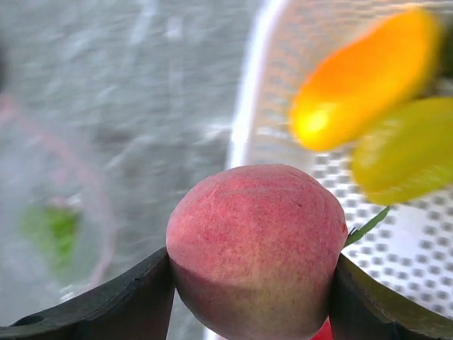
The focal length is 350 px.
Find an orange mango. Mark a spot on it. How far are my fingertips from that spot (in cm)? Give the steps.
Where the fingertips would meet: at (250, 257), depth ≈ 14.9 cm
Orange mango: at (386, 67), depth ≈ 22.4 cm
Ahead = object depth − fingertip depth = 22.4 − 14.9 = 7.5 cm
Right of the fingertips ≈ 8.4 cm
Down from the fingertips ≈ -11.1 cm
Total distance = √(ahead² + right² + down²) = √(7.5² + 8.4² + (-11.1)²) = 15.8 cm
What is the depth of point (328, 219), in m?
0.122
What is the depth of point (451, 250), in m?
0.269
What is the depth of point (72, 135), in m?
0.432
